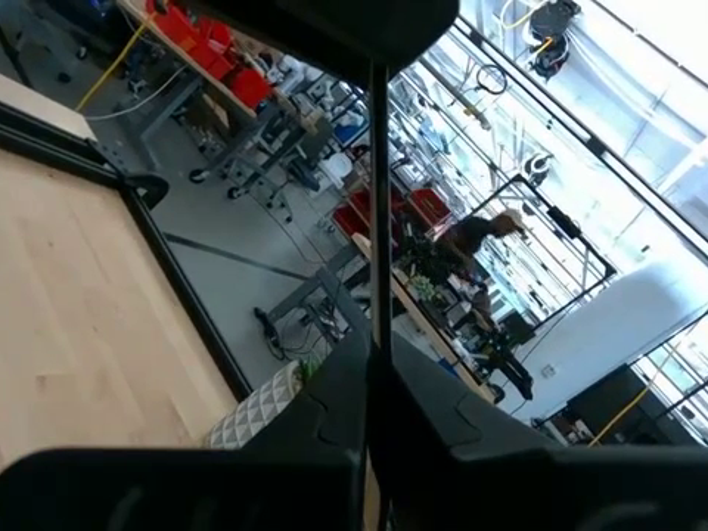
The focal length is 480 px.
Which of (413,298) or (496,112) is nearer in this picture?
(413,298)

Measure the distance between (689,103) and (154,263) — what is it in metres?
3.87

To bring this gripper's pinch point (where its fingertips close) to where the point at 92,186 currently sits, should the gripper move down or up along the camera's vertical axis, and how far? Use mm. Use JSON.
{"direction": "up", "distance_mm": 126}

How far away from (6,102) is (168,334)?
0.36m

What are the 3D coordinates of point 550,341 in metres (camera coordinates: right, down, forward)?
(1.490, 0.579, 3.747)

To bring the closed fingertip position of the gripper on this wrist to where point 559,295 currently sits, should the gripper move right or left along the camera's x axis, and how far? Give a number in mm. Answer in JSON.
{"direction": "right", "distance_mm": 1567}

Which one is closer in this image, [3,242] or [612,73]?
[3,242]

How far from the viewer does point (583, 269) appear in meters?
3.74

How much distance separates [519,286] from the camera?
385.1 centimetres

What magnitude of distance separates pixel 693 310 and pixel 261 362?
122.55 inches

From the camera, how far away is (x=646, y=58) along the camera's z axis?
11.000ft

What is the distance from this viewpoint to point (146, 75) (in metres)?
3.12

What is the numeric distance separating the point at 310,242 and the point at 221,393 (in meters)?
3.78

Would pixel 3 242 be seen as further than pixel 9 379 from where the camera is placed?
Yes

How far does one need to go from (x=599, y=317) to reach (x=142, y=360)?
3.85m

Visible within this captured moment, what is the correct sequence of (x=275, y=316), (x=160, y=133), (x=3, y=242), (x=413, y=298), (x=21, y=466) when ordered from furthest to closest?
(x=160, y=133)
(x=275, y=316)
(x=413, y=298)
(x=3, y=242)
(x=21, y=466)

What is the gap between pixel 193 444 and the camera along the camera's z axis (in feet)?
1.52

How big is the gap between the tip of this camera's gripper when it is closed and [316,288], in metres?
2.69

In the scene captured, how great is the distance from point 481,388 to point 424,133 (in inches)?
103.96

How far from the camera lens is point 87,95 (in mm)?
2569

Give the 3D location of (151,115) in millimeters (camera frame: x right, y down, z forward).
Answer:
(-1311, -967, 2978)

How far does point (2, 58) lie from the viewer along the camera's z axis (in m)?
2.24

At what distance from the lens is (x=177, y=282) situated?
628 mm

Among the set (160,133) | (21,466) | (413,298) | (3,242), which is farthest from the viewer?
(160,133)

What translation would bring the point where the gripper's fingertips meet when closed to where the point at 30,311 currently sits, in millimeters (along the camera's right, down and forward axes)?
(-288, 22, 287)

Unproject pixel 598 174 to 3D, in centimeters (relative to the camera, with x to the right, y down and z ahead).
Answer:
(192.6, -72.0, 392.3)

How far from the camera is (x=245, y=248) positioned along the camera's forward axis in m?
3.37
